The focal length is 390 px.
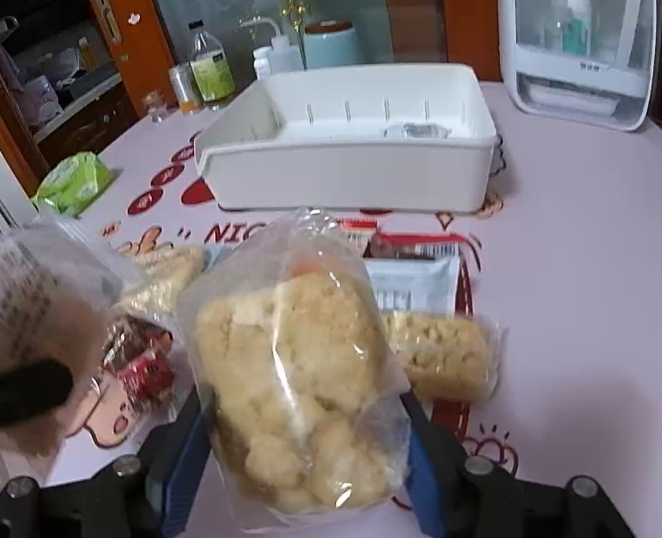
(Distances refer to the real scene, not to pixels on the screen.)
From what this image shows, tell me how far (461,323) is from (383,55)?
0.66 meters

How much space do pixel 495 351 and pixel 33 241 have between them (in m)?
0.28

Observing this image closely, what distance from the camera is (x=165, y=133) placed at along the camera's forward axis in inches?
26.96

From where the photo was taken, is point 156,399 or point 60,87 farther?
point 60,87

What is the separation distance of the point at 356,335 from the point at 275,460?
38mm

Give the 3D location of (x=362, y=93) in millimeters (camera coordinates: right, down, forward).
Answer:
(49, -257, 519)

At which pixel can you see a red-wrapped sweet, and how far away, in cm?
[140,368], 24.9 cm

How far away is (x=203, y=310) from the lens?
112mm

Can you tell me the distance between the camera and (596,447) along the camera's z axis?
18.8cm

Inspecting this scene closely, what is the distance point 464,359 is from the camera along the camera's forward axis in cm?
22.5

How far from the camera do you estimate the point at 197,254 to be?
0.35 m

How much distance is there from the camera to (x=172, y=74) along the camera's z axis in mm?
675

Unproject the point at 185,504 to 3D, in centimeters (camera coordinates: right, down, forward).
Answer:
(-3.4, 5.5, 7.3)

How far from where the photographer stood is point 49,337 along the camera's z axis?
102 millimetres

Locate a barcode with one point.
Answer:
[437, 251]

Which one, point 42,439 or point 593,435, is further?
point 593,435

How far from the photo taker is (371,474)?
8.2cm

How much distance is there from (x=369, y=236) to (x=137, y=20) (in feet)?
2.58

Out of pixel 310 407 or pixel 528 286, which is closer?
pixel 310 407
